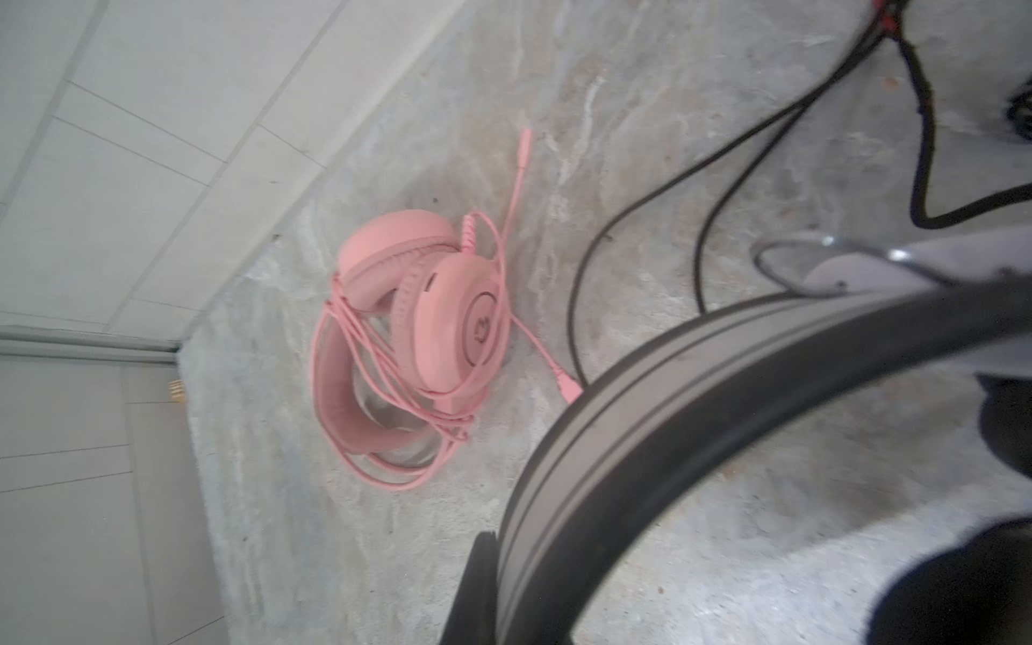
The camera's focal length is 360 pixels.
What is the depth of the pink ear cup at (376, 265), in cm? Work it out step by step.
Physical size ~ 8.8 cm
Endpoints: (344, 294), (436, 214)
Apparent size = sqrt((436 - 344)**2 + (294 - 214)**2) = 122 px
Depth = focal length * physical size / apparent size = 360 * 8.8 / 122 = 26.0 cm
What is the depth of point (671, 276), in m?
0.258
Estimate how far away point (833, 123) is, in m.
0.225
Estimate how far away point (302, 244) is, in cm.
44.5
